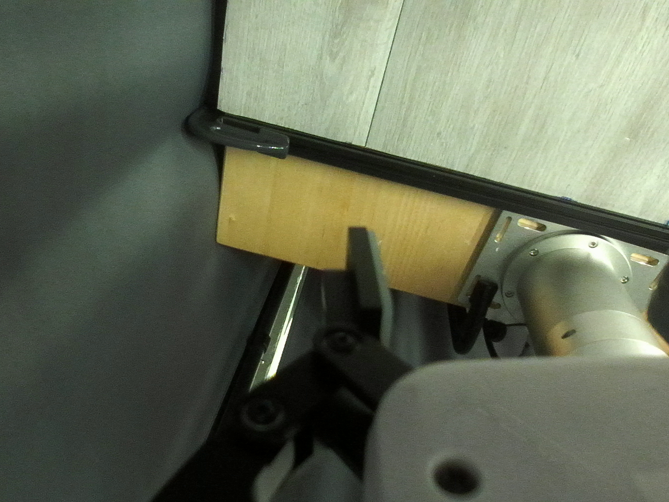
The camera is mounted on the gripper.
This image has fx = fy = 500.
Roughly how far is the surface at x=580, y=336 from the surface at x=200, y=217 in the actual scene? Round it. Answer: ~37 centimeters
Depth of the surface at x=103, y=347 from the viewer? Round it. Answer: ~38 centimeters
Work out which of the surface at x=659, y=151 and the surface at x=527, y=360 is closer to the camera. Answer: the surface at x=527, y=360
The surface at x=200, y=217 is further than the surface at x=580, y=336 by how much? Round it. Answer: ~12 centimeters
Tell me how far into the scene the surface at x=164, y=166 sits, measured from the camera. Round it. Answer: ~44 centimeters
